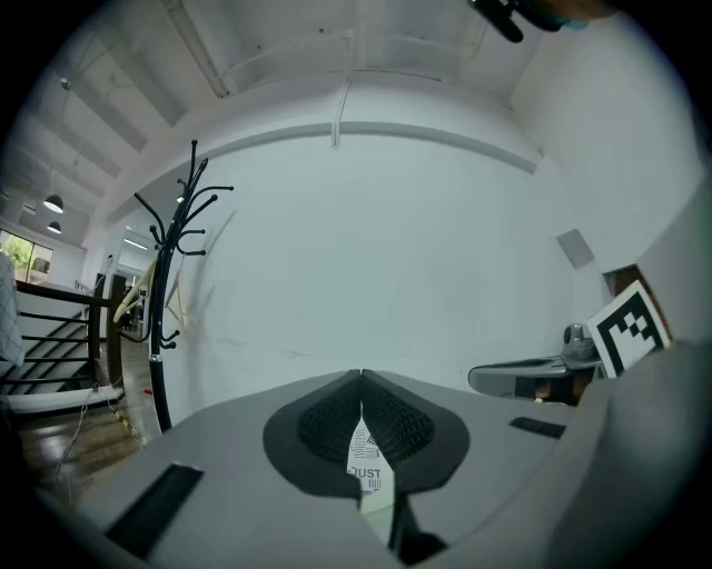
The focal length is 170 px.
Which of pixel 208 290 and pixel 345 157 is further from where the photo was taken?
pixel 345 157

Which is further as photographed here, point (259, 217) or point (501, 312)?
point (259, 217)

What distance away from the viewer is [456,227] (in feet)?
1.987

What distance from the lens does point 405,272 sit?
57.4 cm

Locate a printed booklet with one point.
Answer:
(366, 461)

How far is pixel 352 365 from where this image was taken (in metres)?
0.519

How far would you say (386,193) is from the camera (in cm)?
64.1

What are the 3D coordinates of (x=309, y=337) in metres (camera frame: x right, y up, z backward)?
(-0.164, -0.173, -0.541)

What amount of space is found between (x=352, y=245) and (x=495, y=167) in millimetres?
969

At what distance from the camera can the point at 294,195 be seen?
65.7 centimetres

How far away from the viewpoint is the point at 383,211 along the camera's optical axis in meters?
0.623

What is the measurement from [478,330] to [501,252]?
35.1cm

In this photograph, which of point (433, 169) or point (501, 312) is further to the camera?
point (433, 169)

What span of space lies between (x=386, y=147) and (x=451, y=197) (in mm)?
414

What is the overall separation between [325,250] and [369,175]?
1.331ft

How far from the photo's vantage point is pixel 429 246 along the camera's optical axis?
59.2cm

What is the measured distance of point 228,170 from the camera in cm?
73.0

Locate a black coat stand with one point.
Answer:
[162, 280]

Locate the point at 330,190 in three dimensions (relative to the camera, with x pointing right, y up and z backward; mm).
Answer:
(-117, 405, -652)
